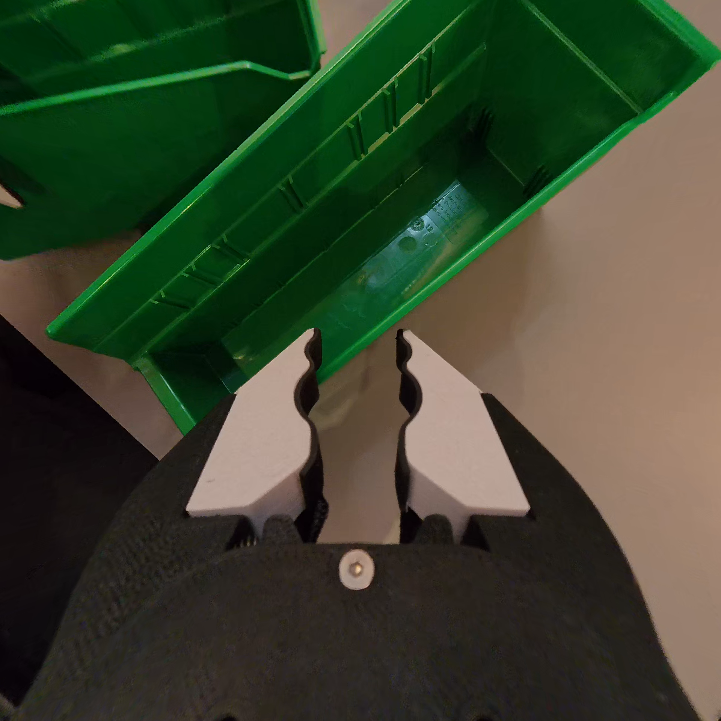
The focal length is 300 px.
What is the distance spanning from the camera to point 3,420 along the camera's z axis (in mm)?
290

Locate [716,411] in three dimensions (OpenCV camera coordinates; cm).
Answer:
(22.4, 3.2, 19.1)

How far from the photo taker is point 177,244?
5.76 inches

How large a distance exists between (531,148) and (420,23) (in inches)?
3.70

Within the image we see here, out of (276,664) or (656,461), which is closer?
(276,664)

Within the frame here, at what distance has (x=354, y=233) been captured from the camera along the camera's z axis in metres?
0.225

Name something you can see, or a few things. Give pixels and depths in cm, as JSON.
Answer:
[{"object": "long narrow bin", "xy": [351, 218], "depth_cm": 21.5}]

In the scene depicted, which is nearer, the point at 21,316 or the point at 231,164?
the point at 231,164

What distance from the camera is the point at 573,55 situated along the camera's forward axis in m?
0.136

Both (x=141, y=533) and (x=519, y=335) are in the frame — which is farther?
(x=519, y=335)

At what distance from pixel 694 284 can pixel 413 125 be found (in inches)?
8.08

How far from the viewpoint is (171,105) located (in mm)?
148

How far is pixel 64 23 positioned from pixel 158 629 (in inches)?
11.71

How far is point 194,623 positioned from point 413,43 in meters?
0.213

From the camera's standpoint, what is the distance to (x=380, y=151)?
7.11 inches

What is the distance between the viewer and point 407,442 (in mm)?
77

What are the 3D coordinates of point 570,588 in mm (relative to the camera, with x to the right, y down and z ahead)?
(35, 38, 51)

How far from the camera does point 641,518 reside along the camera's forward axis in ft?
0.641
